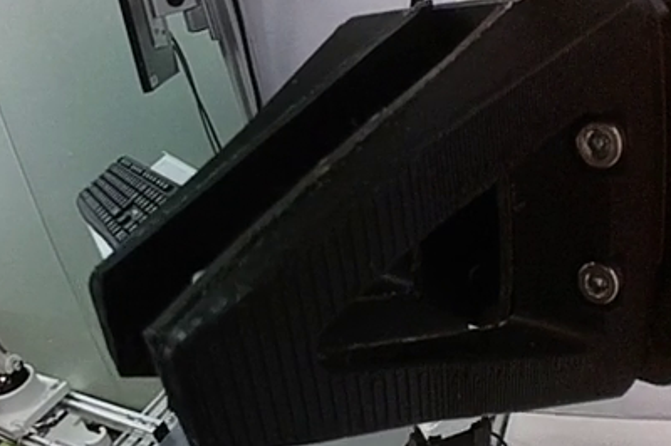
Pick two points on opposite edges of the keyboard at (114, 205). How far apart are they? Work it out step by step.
Real size ≈ 14.4 cm
Edges: (92, 228), (150, 169)
Size in the image = √((150 - 92)² + (228 - 169)²) = 83 px
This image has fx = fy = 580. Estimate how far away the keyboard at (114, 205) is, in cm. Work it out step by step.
Distance from the camera = focal length · real size / size in the image = 580 · 14.4 / 83 = 100.6 cm
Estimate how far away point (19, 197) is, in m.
1.708
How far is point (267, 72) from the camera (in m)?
0.725
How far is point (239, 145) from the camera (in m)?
0.091
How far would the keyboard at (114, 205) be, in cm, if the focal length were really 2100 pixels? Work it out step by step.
Distance from the camera = focal length · real size / size in the image = 2100 · 14.4 / 83 = 364.3 cm
